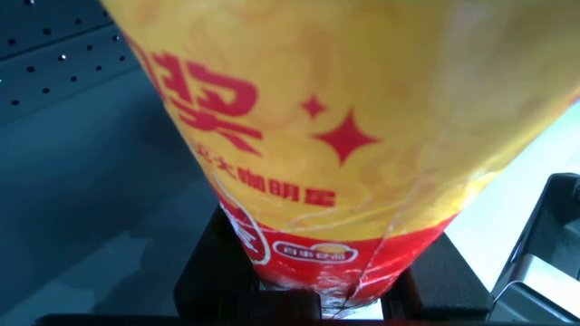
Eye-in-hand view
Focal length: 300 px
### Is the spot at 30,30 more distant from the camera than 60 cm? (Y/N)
N

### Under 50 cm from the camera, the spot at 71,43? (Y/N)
Y

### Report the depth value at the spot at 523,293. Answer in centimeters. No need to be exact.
It's about 32 cm away.

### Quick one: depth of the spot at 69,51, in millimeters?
Roughly 271 mm.

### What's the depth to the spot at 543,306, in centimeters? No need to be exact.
Roughly 32 cm.

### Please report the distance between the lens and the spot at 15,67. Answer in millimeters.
Roughly 249 mm.

